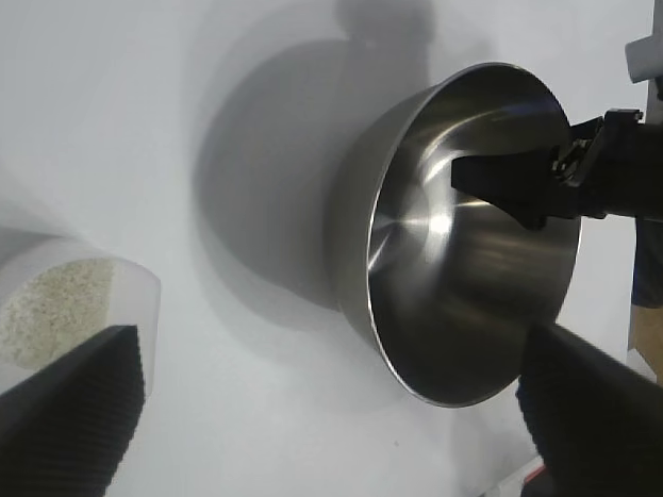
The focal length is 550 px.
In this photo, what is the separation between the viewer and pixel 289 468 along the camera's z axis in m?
0.408

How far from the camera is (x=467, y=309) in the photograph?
1.340 ft

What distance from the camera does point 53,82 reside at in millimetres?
274

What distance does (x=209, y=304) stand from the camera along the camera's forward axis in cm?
34.4

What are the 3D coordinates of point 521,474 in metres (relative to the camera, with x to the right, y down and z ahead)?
(0.204, 0.241, 0.597)

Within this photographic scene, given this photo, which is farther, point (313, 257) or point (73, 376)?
point (313, 257)

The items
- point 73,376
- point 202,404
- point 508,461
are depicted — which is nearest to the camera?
point 73,376

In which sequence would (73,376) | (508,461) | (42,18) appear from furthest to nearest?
1. (508,461)
2. (42,18)
3. (73,376)

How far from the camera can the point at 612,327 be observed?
0.630 m

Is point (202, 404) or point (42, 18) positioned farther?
point (202, 404)

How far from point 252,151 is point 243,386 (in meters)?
0.155

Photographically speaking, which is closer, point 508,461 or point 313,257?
point 313,257

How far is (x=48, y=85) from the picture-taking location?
0.896 feet

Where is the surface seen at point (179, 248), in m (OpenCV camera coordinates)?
(-0.090, 0.000, 0.327)

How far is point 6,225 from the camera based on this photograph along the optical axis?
0.270m

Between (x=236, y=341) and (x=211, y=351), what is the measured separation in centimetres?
1.8

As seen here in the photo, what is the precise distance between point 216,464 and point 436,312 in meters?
0.184

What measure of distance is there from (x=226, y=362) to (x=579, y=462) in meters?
0.284

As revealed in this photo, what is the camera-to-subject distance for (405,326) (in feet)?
1.283

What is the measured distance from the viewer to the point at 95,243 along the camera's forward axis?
11.65 inches

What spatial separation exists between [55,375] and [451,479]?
50.2cm

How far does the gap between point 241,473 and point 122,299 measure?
16.8cm

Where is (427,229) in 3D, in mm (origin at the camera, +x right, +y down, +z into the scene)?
(74, -15, 421)
